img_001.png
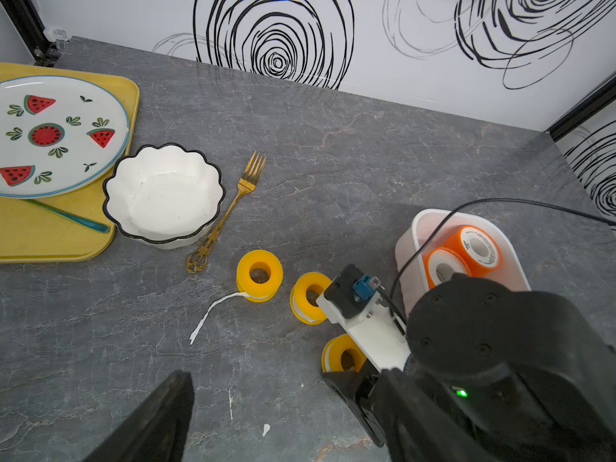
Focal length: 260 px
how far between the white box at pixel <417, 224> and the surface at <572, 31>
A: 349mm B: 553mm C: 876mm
B
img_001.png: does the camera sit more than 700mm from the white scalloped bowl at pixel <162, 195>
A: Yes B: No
B
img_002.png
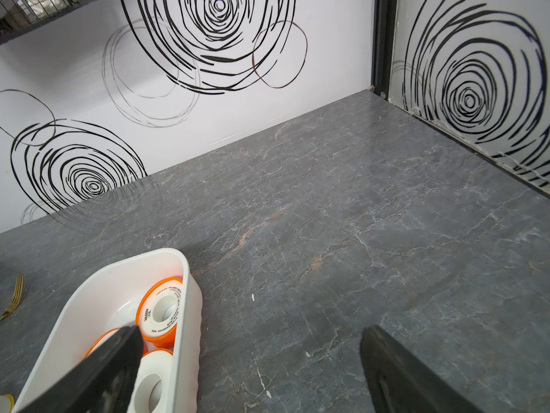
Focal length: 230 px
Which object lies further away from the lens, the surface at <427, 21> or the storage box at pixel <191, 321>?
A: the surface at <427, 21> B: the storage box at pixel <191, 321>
A
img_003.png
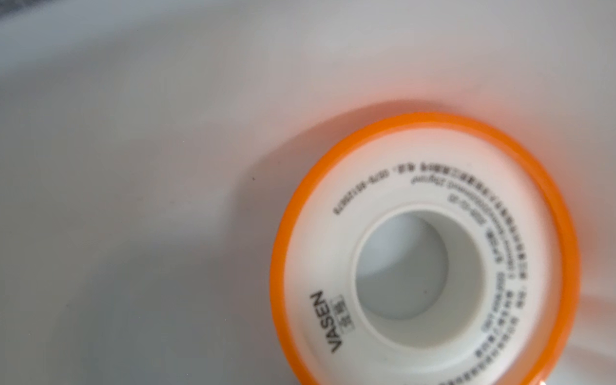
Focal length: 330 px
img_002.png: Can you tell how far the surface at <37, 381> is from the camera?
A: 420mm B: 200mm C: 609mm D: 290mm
B
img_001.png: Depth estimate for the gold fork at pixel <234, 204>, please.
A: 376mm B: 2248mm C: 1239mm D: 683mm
A
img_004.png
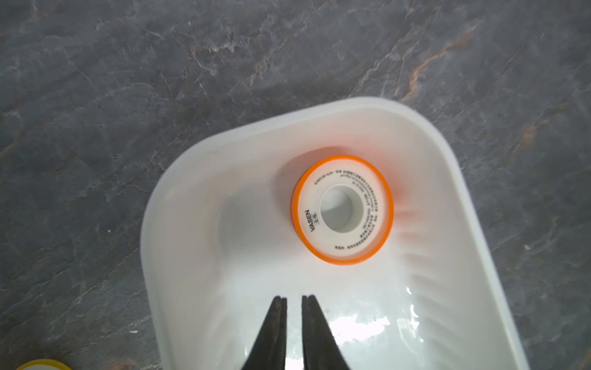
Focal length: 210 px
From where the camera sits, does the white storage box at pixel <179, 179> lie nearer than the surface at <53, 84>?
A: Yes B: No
A
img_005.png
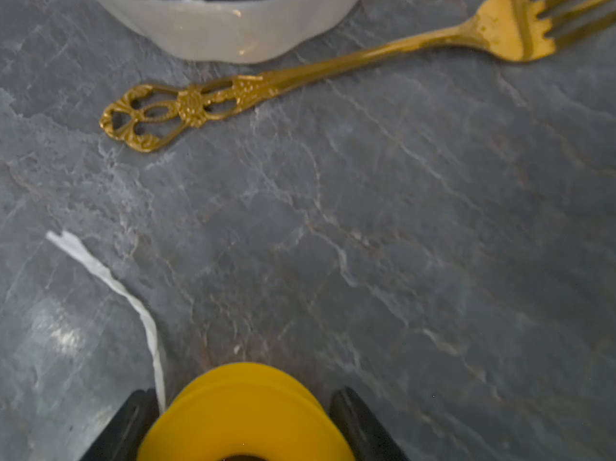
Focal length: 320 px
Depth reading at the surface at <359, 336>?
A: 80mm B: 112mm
B
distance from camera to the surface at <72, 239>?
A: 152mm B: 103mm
B
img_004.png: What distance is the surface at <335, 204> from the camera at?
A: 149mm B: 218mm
A
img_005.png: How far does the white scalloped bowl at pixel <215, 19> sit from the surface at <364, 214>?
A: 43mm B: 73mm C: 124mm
B
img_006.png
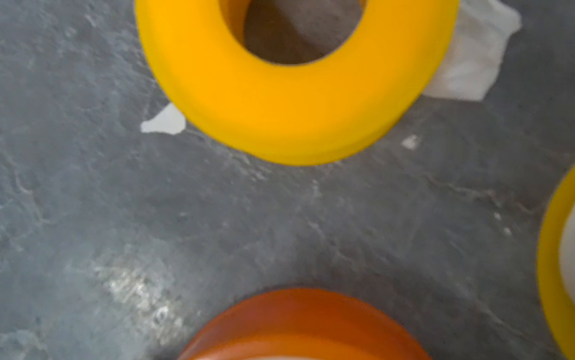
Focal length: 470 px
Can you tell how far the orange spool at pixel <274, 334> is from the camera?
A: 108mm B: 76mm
B
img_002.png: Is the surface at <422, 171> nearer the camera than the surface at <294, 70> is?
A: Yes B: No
A
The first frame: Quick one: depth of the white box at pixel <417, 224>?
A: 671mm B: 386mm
B
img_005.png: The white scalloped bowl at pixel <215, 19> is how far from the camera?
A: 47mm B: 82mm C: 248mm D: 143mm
B
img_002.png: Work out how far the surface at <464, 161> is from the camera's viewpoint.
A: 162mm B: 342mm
B
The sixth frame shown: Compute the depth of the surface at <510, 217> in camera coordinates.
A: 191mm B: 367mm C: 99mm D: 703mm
C
